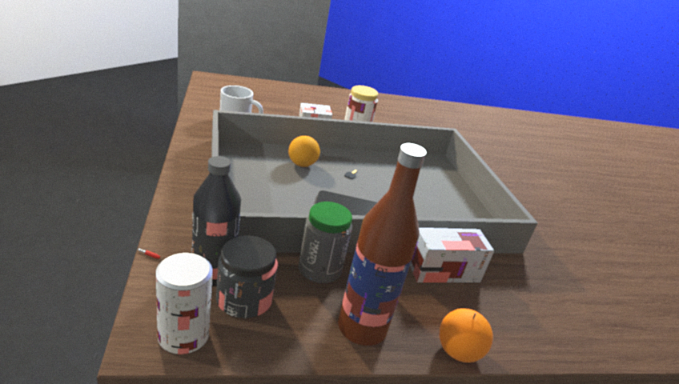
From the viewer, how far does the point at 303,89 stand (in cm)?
151.5

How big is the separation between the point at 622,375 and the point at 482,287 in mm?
241

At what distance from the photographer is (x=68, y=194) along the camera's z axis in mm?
2391

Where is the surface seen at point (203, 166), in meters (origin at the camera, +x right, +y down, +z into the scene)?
(-0.286, -0.055, 1.044)

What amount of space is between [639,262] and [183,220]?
3.004ft

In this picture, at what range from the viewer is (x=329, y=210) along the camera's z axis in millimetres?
776

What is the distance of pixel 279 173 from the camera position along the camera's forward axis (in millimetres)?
1068

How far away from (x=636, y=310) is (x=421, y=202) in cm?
44.4

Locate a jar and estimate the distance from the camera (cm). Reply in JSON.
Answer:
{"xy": [246, 276], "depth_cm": 67.1}

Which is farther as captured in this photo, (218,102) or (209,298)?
(218,102)

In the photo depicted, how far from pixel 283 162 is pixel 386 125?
277 millimetres

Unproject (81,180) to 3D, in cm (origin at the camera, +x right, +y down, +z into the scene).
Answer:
(-130.5, -5.9, 250.6)

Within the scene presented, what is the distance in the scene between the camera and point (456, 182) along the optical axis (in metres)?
1.17

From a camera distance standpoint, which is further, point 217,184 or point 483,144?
point 483,144

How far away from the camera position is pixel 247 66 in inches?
94.60

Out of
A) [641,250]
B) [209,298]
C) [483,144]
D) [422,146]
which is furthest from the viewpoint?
[483,144]

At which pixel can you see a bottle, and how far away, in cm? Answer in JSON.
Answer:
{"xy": [383, 255], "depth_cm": 62.6}

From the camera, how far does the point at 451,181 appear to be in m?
1.18

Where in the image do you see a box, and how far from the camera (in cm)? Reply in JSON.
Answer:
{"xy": [451, 255], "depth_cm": 82.8}

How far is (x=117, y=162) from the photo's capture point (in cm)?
269.8
